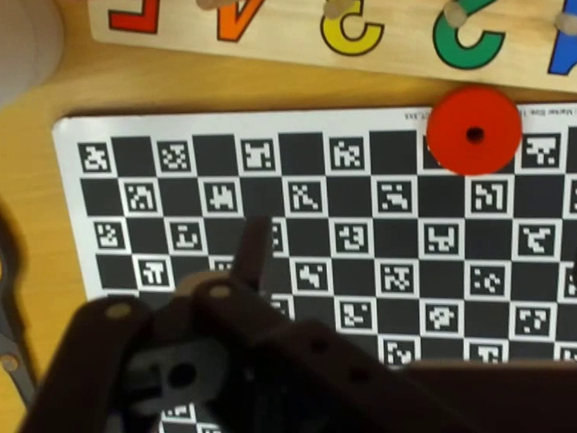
Input: If the camera pans right, does the orange-red disc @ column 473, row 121 leave the frame earlier or later than whatever is at the centre right now?
Output: later
Input: If the camera had to dodge the orange-red disc, which way should it dodge, right or left?
Output: left
